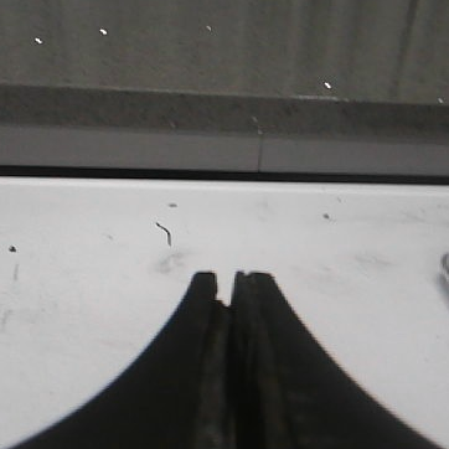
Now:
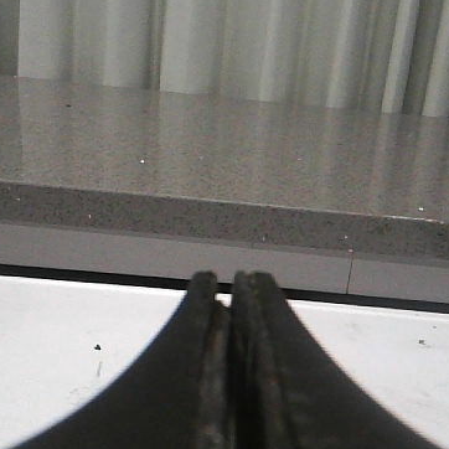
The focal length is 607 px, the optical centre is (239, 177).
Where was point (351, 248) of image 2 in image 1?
[261, 129]
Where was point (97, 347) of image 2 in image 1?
[12, 249]
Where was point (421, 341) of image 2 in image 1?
[325, 215]
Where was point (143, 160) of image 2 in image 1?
[39, 39]
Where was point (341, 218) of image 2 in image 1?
[250, 102]
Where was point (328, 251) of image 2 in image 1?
[238, 133]
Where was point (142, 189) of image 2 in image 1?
[40, 78]
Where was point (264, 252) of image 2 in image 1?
[175, 137]
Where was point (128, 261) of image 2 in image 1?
[35, 152]
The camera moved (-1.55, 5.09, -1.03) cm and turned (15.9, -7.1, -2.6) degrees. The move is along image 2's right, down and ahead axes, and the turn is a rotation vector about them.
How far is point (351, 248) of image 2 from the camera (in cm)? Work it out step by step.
In image 1: (261, 129)
Lens distortion: small
Without the rotation = (261, 129) rotated by (-15.9, 7.1, 2.6) degrees = (337, 303)
Disparity in y = 303 - 248 = 55 px
Pixels from centre = 303 - 177 = 126 px
Depth = (focal length * move down - pixels from centre * move ahead) / disparity = (607 * 5.09 - 126 * (-1.03)) / 55 = (3089.63 - (-129.78)) / 55 = 3219.41 / 55 = 58.5 cm
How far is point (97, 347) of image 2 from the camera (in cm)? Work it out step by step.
In image 1: (12, 249)
Lens distortion: small
Without the rotation = (12, 249) rotated by (-15.9, 7.1, 2.6) degrees = (75, 415)
Disparity in y = 415 - 347 = 68 px
Pixels from centre = 415 - 177 = 238 px
Depth = (focal length * move down - pixels from centre * move ahead) / disparity = (607 * 5.09 - 238 * (-1.03)) / 68 = (3089.63 - (-245.14)) / 68 = 3334.77 / 68 = 49.0 cm
